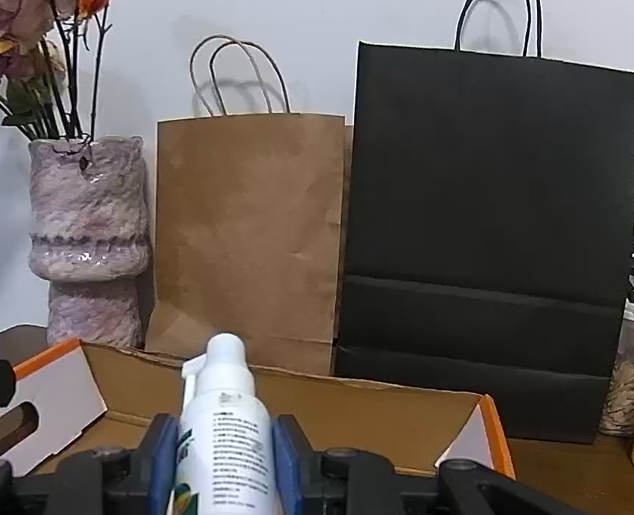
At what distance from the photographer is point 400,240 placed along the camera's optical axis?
461 millimetres

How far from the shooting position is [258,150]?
0.527 m

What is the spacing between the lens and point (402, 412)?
384 mm

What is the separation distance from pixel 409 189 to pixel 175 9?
0.351m

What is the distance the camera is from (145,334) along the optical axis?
2.019 ft

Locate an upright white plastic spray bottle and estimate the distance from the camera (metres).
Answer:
(226, 473), 0.110 metres

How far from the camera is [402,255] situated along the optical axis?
0.463 metres

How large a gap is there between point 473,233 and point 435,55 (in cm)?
15.4

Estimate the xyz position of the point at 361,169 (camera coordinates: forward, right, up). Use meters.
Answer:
(0.461, 0.038, 0.075)

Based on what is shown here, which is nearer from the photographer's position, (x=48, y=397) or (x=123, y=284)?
(x=48, y=397)

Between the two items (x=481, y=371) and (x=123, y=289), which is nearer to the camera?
(x=481, y=371)

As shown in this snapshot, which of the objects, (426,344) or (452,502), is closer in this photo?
(452,502)

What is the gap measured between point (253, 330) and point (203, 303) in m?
0.064

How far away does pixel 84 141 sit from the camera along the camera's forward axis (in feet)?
1.616

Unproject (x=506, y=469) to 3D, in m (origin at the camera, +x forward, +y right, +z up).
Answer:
(0.269, 0.107, -0.111)

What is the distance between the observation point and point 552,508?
0.075 m

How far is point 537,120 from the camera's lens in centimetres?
42.4

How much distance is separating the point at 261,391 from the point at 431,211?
0.203m
